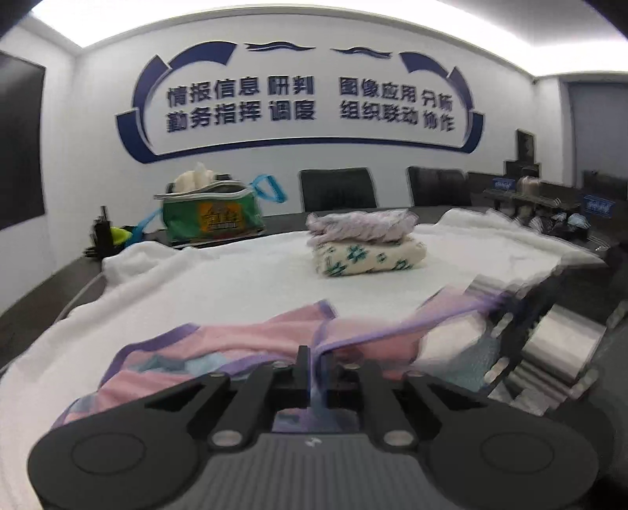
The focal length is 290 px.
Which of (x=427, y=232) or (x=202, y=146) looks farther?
(x=202, y=146)

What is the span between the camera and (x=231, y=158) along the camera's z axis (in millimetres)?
2423

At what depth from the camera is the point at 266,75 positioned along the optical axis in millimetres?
2190

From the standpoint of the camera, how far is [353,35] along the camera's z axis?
7.095 feet

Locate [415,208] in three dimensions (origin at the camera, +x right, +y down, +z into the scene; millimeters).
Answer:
(443, -326, 1183)

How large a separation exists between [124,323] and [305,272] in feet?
0.992

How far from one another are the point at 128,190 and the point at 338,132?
6.860 feet

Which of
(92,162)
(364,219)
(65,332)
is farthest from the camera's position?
(92,162)

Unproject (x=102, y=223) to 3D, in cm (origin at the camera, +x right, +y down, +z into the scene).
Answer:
(-59.6, -16.9, 65.5)

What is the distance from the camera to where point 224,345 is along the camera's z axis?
237mm

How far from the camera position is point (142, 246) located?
0.523m

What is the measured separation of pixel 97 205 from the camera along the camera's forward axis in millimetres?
2208

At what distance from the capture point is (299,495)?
4.2cm

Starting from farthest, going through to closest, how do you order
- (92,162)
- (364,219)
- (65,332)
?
(92,162), (364,219), (65,332)

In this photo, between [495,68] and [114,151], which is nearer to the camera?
[114,151]

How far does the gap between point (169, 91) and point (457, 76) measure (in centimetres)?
315.4

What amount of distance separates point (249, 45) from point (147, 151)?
1.396 metres

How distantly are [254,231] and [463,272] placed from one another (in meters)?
0.557

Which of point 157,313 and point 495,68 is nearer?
point 157,313

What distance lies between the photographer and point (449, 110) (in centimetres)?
265.4

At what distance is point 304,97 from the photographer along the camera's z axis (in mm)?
2350

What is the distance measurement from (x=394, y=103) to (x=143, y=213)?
273.4cm

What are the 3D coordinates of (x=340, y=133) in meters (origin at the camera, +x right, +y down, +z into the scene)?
(0.265, -1.453, 2.556)
